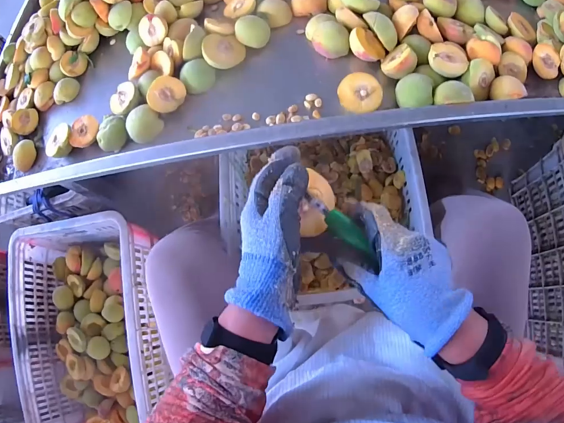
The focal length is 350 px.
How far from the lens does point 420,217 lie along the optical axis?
56.0 centimetres

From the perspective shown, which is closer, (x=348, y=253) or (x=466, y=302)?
(x=466, y=302)

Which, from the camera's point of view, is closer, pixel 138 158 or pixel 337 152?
pixel 138 158

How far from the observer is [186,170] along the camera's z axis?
91.7cm

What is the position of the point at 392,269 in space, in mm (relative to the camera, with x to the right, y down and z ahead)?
(88, 46, 266)

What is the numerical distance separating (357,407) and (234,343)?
0.488 ft

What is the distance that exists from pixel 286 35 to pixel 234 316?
462mm

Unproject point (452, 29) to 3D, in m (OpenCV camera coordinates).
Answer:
(0.273, -0.284, 0.449)

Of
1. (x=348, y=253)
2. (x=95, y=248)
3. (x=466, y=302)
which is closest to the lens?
(x=466, y=302)

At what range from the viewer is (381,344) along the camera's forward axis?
0.454 m

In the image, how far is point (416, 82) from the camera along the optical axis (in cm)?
42.5

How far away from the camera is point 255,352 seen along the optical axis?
0.275 meters

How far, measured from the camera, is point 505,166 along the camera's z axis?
819 millimetres

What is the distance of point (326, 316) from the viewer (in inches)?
24.16

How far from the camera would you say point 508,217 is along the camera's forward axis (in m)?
0.410

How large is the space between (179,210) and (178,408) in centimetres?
70.1

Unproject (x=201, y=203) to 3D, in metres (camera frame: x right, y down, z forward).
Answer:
(-0.210, -0.022, 0.900)

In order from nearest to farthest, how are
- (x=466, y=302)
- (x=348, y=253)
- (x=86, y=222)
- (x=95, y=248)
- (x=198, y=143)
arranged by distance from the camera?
(x=466, y=302)
(x=348, y=253)
(x=198, y=143)
(x=86, y=222)
(x=95, y=248)

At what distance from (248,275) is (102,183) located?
0.840 m

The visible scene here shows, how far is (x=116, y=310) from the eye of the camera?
70.5 centimetres

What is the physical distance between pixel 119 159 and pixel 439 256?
0.427 m

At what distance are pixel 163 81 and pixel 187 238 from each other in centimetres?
25.1
